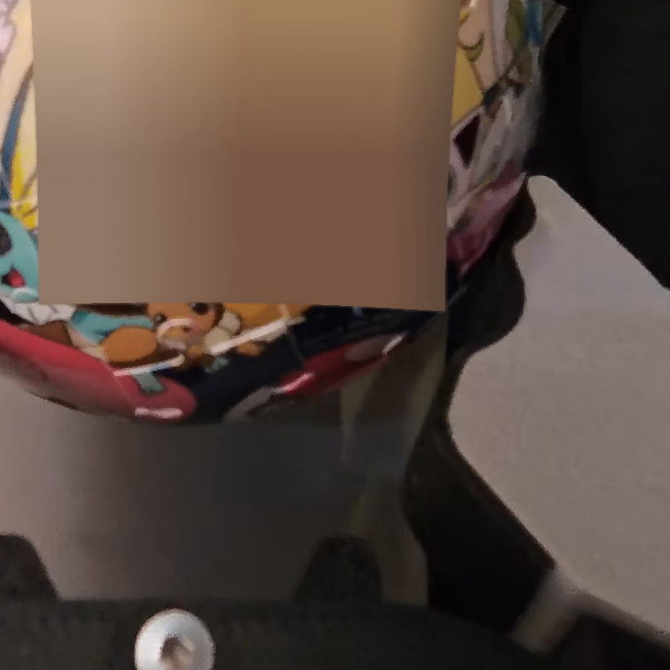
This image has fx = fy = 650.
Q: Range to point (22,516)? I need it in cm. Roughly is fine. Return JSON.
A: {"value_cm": 17}
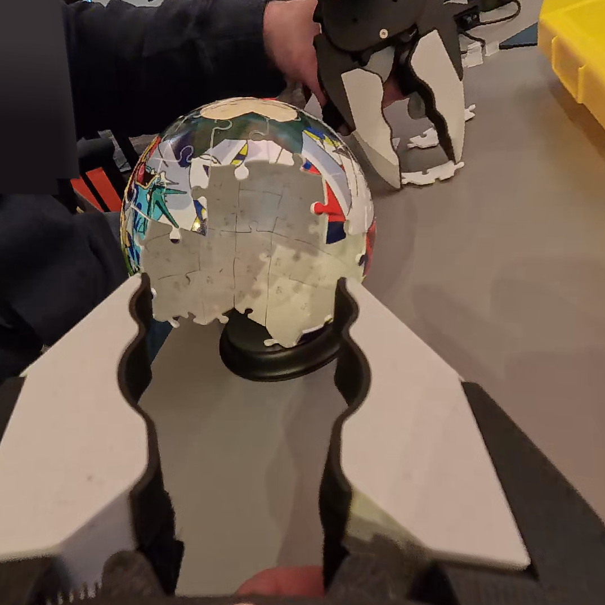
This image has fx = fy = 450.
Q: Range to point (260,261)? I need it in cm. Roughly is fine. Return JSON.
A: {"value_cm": 18}
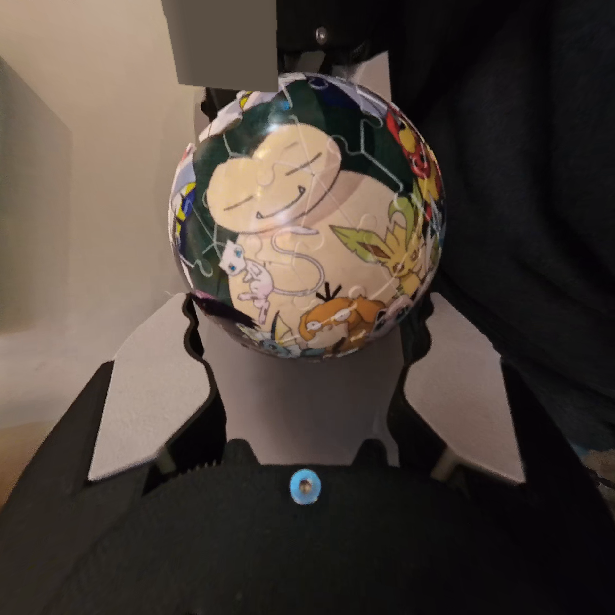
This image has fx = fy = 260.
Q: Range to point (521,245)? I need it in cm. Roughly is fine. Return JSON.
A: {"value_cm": 16}
